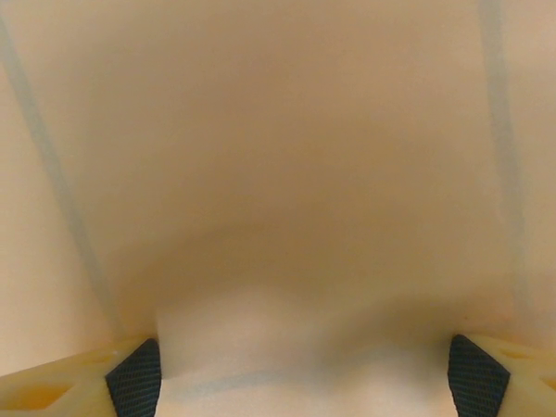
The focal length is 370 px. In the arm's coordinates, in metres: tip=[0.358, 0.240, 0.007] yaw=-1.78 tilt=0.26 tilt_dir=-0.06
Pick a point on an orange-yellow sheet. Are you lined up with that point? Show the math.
Orange-yellow sheet: at (296, 161)
Where the gripper would land: (304, 355)
Offset right in the image ≈ 0.000 m
Offset up in the image ≈ 0.049 m
Image right, in the arm's axes = (cos(yaw), sin(yaw)) = (cos(-1.78), sin(-1.78)) = (-0.208, -0.978)
Image up, in the arm's axes = (-sin(yaw), cos(yaw)) = (0.978, -0.208)
Move = offset right × image right + offset up × image up = 0.000 × (-0.208, -0.978) + 0.049 × (0.978, -0.208) = (0.048, -0.010) m
Goal = tip + move = (0.358, 0.240) + (0.048, -0.010) = (0.406, 0.230) m
Distance to move = √(0.048² + (-0.010)²) = 0.049 m
Lined up (within 0.02 m)? 0.049 ≥ 0.02, so no
